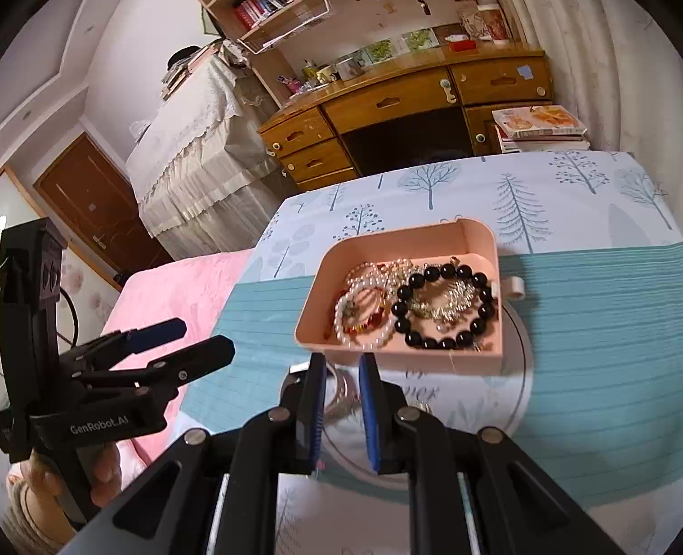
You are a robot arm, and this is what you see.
What's the distance to the spot at pixel (337, 136) from the camera position? Report lengths in inches. A rough figure will do. Say it as you would aloud.
Answer: Forty inches.
Between the spot at pixel (188, 110) and the spot at pixel (337, 136), how far is it? Report lengths in inches. A rough figure will do. Say it as you would aloud.
Answer: Thirty-five inches.
Please report the distance between the lens and the spot at pixel (188, 110). Report lengths in inches. A rough figure will do. Say it as you would aloud.
Answer: Forty-four inches.
what is distance of the spot at pixel (188, 100) to the camera
Report lengths in inches. A rough figure will do. Say it as you would aloud.
Answer: Forty-three inches.
